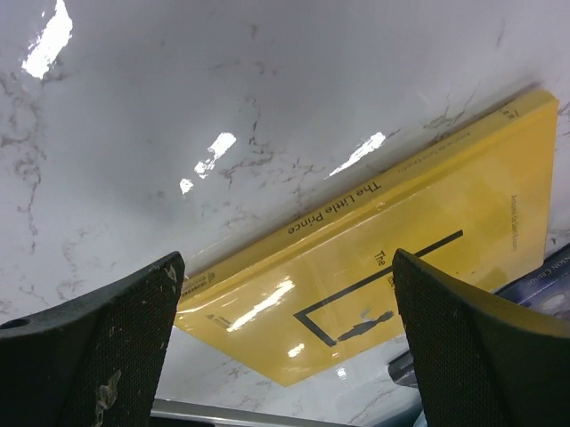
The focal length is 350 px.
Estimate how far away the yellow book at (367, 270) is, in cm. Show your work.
Physical size ~ 21.4 cm
Edge pixels: (221, 351), (551, 169)
Apparent size = sqrt((551 - 221)**2 + (351 - 169)**2) = 377 px
Depth = focal length * physical size / apparent size = 350 * 21.4 / 377 = 19.9 cm
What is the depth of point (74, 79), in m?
0.116
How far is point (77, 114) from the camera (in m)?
0.124
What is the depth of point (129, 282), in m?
0.111
